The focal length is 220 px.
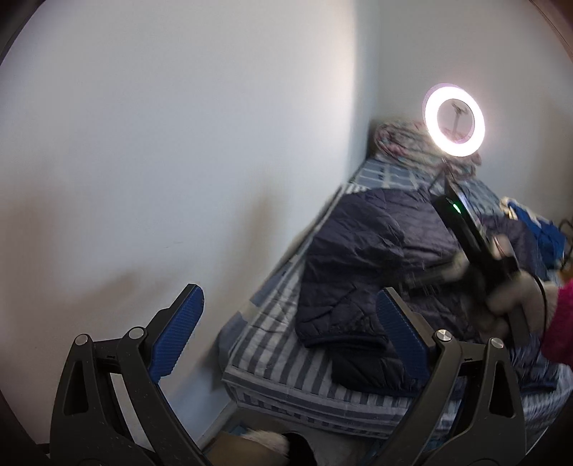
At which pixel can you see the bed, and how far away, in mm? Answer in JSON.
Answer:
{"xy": [287, 362], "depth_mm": 253}

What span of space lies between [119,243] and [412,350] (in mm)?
194

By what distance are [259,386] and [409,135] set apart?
1.442 metres

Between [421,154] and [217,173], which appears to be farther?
[421,154]

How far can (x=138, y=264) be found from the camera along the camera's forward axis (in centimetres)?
15.2

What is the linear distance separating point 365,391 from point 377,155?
1.364 metres

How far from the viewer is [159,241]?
171 millimetres

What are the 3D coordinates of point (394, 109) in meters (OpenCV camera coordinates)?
(0.881, -0.976, 1.472)

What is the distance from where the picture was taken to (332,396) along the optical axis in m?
0.211

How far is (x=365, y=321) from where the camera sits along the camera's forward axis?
29.4 cm

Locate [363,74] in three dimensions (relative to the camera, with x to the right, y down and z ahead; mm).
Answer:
(344, -703, 779)

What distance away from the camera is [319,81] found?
15.49 inches

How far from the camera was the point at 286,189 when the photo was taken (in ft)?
1.296

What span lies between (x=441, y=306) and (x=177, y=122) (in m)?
0.466

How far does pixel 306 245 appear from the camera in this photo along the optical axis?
0.491 m

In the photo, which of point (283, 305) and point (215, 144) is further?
point (283, 305)

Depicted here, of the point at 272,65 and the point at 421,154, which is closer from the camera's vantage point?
the point at 272,65

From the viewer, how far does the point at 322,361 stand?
256 mm
